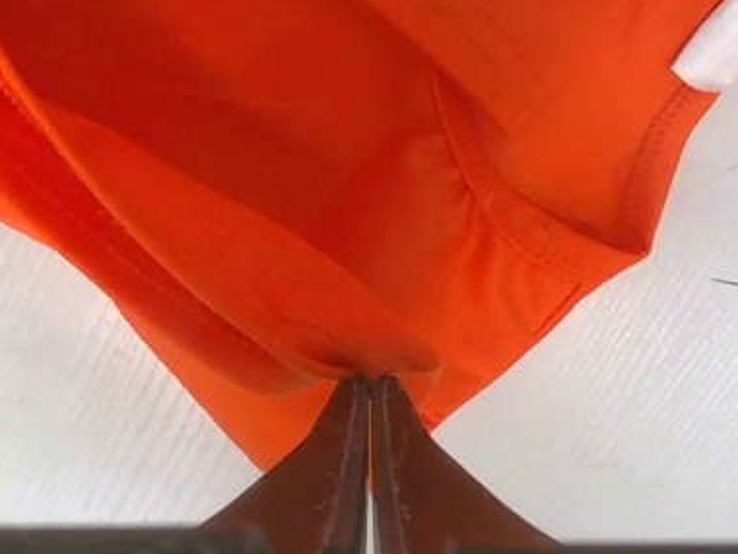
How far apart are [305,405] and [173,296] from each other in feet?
0.164

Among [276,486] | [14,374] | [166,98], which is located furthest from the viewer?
[14,374]

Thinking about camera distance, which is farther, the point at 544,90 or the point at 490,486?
the point at 490,486

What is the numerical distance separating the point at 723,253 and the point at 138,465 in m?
0.212

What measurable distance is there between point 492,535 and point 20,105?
18.1 cm

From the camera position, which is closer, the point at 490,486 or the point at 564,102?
the point at 564,102

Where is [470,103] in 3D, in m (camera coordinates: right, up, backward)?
(0.031, 0.052, -0.231)

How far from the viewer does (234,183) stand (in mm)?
229

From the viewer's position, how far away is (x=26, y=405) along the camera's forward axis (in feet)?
0.840

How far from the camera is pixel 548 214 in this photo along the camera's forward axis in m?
0.239

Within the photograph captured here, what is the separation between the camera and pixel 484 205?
23.3cm

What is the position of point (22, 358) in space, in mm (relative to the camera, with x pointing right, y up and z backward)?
(-116, -27, -252)

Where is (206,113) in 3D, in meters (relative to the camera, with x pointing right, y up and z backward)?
(-0.048, 0.048, -0.226)

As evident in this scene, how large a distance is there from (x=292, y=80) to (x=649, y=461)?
0.590 ft

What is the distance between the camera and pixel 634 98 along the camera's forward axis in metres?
0.237

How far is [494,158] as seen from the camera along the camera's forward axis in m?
0.235

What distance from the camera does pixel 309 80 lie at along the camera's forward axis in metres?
0.227

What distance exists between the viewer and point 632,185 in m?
0.243

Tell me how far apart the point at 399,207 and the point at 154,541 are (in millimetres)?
202

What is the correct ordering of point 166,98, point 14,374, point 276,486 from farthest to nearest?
point 14,374, point 166,98, point 276,486

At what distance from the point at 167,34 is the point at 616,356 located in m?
0.176

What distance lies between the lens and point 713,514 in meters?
0.274

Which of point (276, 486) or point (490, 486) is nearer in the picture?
point (276, 486)
